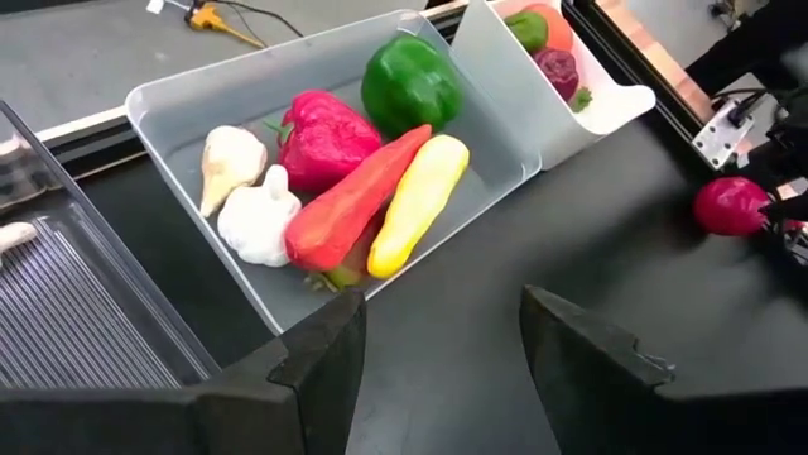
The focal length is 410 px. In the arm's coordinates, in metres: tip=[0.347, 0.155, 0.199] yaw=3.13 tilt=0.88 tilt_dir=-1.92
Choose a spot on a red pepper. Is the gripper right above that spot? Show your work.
Red pepper: at (323, 137)
Where the gripper would land: (314, 385)
Error right in the image ≈ -0.020 m, ignoring height (the point only appears right of the landing spot because of the viewpoint)
Error up in the image ≈ 0.155 m
Image right, in the arm's axes = (cos(yaw), sin(yaw)) = (cos(3.13), sin(3.13)) = (-1.000, 0.012)
Image up, in the arm's axes = (-sin(yaw), cos(yaw)) = (-0.012, -1.000)
Move = error right × image right + error up × image up = -0.020 × (-1.000, 0.012) + 0.155 × (-0.012, -1.000) = (0.018, -0.155) m
Target = tip + move = (0.347, 0.155) + (0.018, -0.155) = (0.365, 0.000) m
Length of the move = √(0.018² + (-0.155)²) = 0.156 m
Lined up (within 0.02 m)? 0.156 ≥ 0.02, so no
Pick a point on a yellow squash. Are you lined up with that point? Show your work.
Yellow squash: at (417, 202)
Where the gripper would land: (314, 385)
Error right in the image ≈ 0.048 m
Error up in the image ≈ 0.114 m
Image right, in the arm's axes = (cos(yaw), sin(yaw)) = (cos(3.13), sin(3.13)) = (-1.000, 0.012)
Image up, in the arm's axes = (-sin(yaw), cos(yaw)) = (-0.012, -1.000)
Move = error right × image right + error up × image up = 0.048 × (-1.000, 0.012) + 0.114 × (-0.012, -1.000) = (-0.049, -0.113) m
Target = tip + move = (0.347, 0.155) + (-0.049, -0.113) = (0.298, 0.042) m
Length of the move = √((-0.049)² + (-0.113)²) = 0.123 m
Lined up (within 0.02 m)? 0.123 ≥ 0.02, so no
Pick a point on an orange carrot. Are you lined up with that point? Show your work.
Orange carrot: at (360, 196)
Where the gripper would land: (314, 385)
Error right in the image ≈ 0.009 m
Error up in the image ≈ 0.112 m
Image right, in the arm's axes = (cos(yaw), sin(yaw)) = (cos(3.13), sin(3.13)) = (-1.000, 0.012)
Image up, in the arm's axes = (-sin(yaw), cos(yaw)) = (-0.012, -1.000)
Move = error right × image right + error up × image up = 0.009 × (-1.000, 0.012) + 0.112 × (-0.012, -1.000) = (-0.010, -0.112) m
Target = tip + move = (0.347, 0.155) + (-0.010, -0.112) = (0.337, 0.043) m
Length of the move = √((-0.010)² + (-0.112)²) = 0.112 m
Lined up (within 0.02 m)? 0.112 ≥ 0.02, so no
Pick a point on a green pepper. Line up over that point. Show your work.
Green pepper: at (408, 82)
Where the gripper would land: (314, 385)
Error right in the image ≈ 0.040 m
Error up in the image ≈ 0.220 m
Image right, in the arm's axes = (cos(yaw), sin(yaw)) = (cos(3.13), sin(3.13)) = (-1.000, 0.012)
Image up, in the arm's axes = (-sin(yaw), cos(yaw)) = (-0.012, -1.000)
Move = error right × image right + error up × image up = 0.040 × (-1.000, 0.012) + 0.220 × (-0.012, -1.000) = (-0.043, -0.220) m
Target = tip + move = (0.347, 0.155) + (-0.043, -0.220) = (0.304, -0.065) m
Length of the move = √((-0.043)² + (-0.220)²) = 0.224 m
Lined up before the move (within 0.02 m)? 0.224 ≥ 0.02, so no
